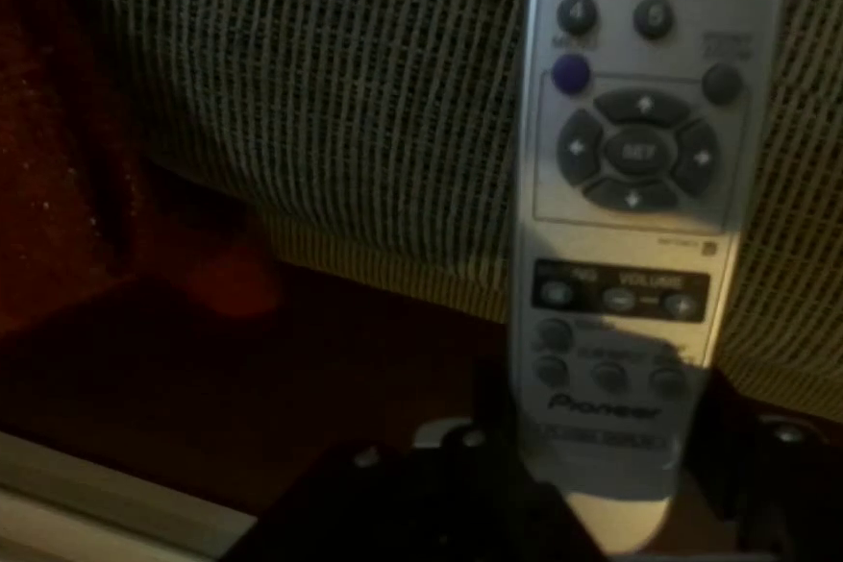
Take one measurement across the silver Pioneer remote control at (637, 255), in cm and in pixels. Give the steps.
Actual size ≈ 4.1 cm
Endpoints: (513, 246), (734, 263)
Size in pixels = √((734 − 513)² + (263 − 246)²) = 222 px
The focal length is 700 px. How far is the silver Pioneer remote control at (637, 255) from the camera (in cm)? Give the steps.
Distance = focal length × actual size ÷ size in pixels = 700 × 4.1 ÷ 222 = 12.9 cm
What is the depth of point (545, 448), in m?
0.15
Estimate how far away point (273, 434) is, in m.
0.50
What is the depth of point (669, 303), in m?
0.14
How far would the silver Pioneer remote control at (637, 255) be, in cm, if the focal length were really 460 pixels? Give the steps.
Distance = focal length × actual size ÷ size in pixels = 460 × 4.1 ÷ 222 = 8.5 cm
